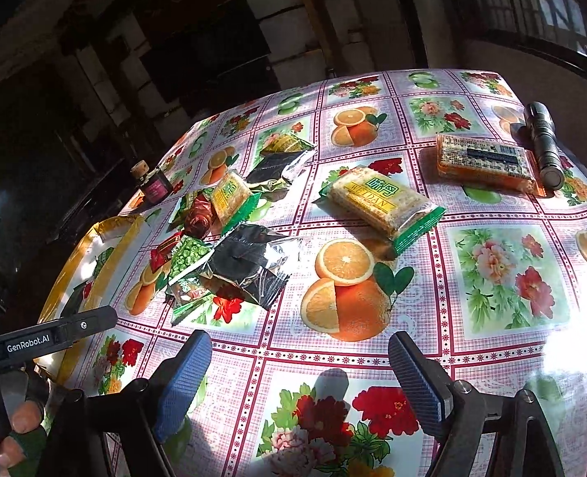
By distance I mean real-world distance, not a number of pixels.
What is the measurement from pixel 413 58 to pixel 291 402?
7.247 ft

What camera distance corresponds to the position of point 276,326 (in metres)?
0.179

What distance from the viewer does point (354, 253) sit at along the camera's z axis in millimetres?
199

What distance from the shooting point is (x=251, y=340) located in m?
0.177

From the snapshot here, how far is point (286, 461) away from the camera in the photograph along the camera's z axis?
0.106 m

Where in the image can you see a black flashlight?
(543,143)

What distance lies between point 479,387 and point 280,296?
15.8cm

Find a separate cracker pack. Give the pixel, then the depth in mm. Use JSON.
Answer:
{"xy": [380, 209], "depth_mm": 196}

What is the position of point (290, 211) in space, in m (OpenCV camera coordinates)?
(-0.003, -0.029, 0.267)

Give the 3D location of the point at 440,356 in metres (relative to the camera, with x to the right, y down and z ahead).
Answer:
(0.088, 0.069, 0.121)

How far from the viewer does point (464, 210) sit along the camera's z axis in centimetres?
18.9

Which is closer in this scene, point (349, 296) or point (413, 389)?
point (413, 389)

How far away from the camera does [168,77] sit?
202.9cm

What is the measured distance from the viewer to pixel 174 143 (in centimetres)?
265.0

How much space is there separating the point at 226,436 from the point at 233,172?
0.288 metres

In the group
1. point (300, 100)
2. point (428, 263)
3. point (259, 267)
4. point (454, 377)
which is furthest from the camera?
point (300, 100)

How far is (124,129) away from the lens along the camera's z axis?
8.043 ft

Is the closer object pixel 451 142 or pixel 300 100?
pixel 451 142

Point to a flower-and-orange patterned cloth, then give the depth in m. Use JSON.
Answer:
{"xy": [510, 267], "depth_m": 0.136}

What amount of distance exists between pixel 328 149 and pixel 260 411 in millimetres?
309

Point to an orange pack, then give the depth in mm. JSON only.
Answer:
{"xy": [483, 162], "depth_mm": 195}
